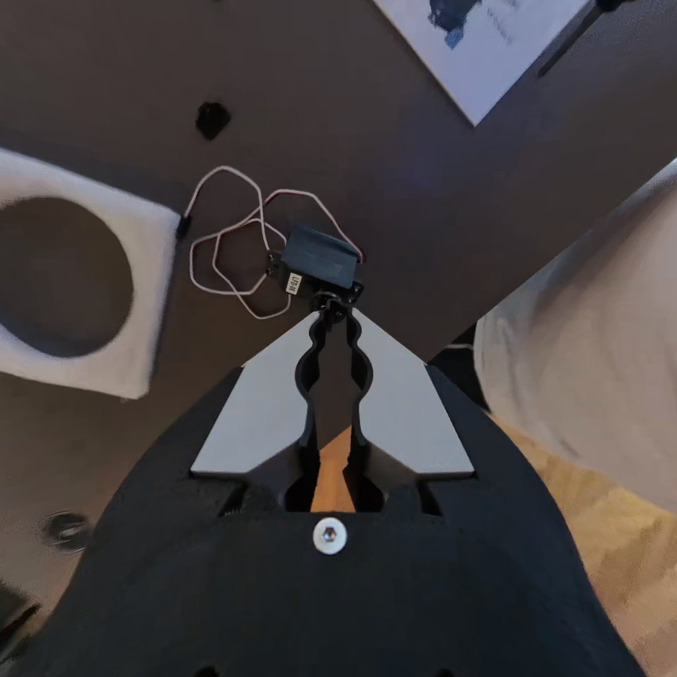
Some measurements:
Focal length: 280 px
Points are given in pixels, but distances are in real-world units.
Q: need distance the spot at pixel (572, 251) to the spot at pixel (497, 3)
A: 0.199 meters.
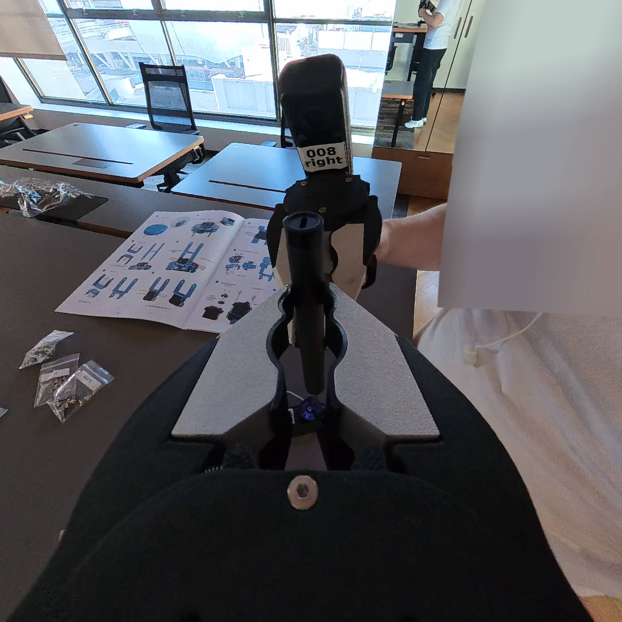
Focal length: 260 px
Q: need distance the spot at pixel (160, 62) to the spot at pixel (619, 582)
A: 4.673 meters.
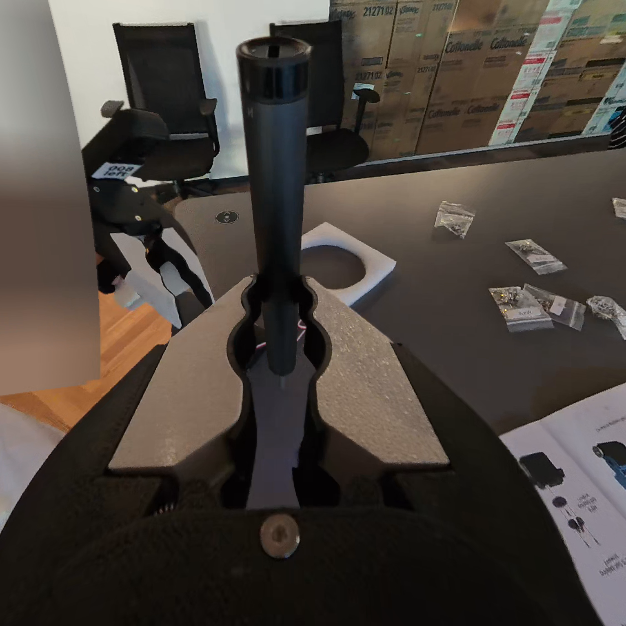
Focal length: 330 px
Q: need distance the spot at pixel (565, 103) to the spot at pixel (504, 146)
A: 0.518 meters.
